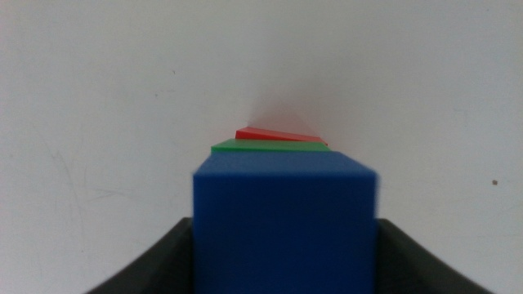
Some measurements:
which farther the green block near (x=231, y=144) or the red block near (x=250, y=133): red block
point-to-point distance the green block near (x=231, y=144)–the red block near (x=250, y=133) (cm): 3.6
